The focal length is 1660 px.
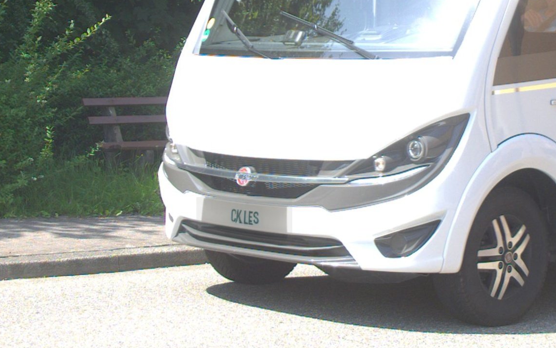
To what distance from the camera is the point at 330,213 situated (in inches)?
354

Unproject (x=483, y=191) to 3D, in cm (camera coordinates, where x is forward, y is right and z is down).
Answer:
(843, 104, 9)

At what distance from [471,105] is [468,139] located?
19cm

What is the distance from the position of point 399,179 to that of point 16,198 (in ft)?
12.8

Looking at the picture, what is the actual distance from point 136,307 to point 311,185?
116cm

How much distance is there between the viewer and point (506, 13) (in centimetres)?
1048

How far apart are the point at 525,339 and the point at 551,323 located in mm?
333

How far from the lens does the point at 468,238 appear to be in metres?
8.42

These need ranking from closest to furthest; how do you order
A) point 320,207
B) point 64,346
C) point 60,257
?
point 64,346, point 320,207, point 60,257

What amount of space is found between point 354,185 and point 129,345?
1.70 m

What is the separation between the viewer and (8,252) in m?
10.2

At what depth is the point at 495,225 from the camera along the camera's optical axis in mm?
8470

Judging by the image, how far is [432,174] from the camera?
8575 mm

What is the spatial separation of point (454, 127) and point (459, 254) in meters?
0.64

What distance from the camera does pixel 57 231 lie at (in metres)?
11.3

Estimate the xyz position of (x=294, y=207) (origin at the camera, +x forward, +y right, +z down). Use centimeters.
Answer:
(920, 9, 19)

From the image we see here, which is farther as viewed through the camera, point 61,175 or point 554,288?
point 61,175

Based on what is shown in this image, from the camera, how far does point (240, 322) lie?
8621 mm

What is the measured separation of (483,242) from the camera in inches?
335

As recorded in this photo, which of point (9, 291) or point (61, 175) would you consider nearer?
point (9, 291)

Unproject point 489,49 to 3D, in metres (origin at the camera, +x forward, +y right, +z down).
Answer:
(9.02, 1.14, -0.67)

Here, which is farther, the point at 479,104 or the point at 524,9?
the point at 524,9

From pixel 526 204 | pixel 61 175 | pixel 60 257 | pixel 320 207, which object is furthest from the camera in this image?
pixel 61 175
